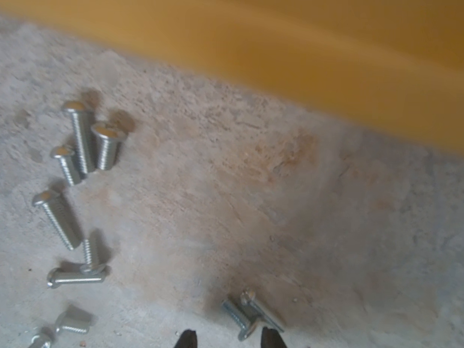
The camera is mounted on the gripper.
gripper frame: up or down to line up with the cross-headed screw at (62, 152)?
Up
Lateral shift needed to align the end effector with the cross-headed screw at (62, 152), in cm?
Left: 6.2 cm
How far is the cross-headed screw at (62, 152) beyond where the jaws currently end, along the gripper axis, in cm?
About 2.7 cm
